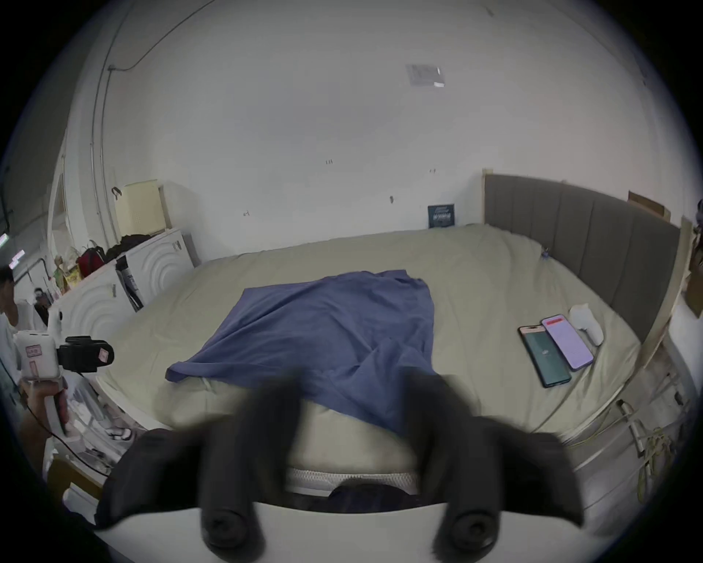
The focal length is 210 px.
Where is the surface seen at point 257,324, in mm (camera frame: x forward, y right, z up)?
(508, -250, -113)

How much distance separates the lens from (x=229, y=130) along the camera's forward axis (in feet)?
3.306

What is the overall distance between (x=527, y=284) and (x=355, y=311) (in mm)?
514

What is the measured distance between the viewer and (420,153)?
40.90 inches

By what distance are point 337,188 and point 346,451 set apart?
1247mm

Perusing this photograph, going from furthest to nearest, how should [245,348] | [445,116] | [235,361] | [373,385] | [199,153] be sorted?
[199,153]
[445,116]
[245,348]
[235,361]
[373,385]

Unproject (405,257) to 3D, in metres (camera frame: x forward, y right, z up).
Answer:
(0.790, 0.208, 0.093)

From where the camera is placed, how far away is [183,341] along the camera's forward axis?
1.637ft

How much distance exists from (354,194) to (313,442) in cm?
122.0

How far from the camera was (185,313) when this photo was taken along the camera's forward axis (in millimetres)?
659

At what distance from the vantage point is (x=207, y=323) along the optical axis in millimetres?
579

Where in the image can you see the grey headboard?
(571, 229)

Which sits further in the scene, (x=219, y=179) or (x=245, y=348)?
(x=219, y=179)

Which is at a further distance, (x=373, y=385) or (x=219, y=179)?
(x=219, y=179)

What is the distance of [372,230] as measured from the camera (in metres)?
1.283

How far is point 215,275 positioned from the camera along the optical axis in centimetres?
100.1

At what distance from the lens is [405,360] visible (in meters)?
0.335

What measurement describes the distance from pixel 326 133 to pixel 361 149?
239 millimetres
